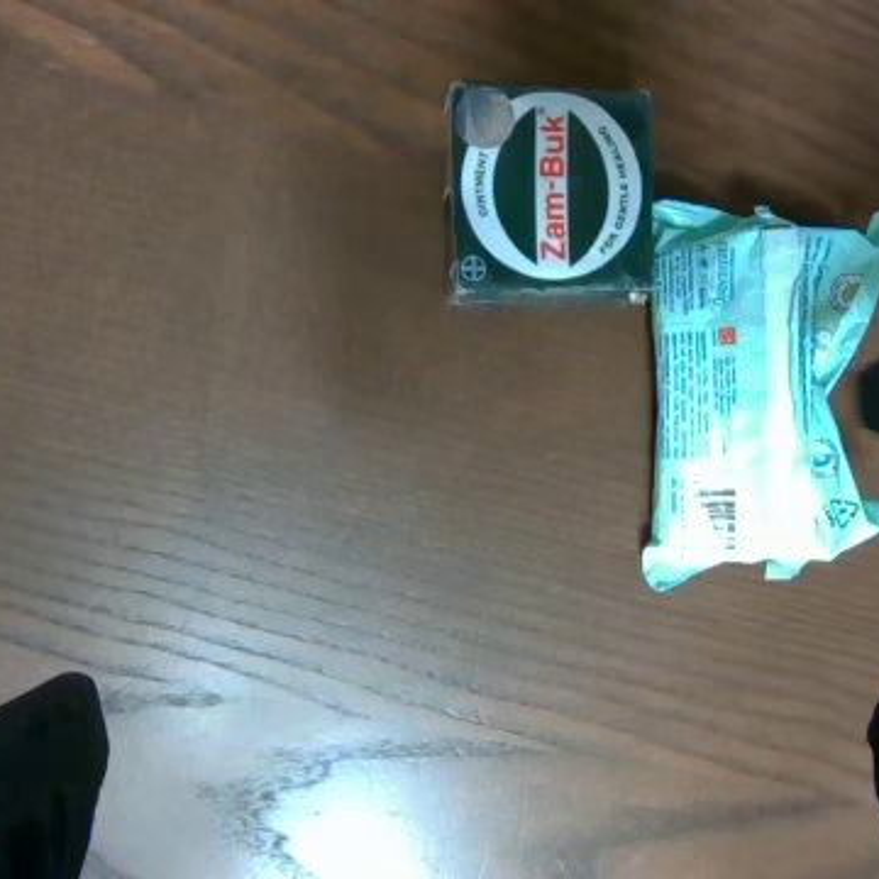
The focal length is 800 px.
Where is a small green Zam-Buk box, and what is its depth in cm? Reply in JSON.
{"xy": [553, 145], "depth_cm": 23.8}
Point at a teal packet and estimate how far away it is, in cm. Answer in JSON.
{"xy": [767, 282], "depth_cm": 24.8}
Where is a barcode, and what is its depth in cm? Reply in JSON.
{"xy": [714, 499], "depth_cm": 24.2}
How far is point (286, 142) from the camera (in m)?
0.251
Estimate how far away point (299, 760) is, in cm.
25.7
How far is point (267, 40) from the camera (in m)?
0.249
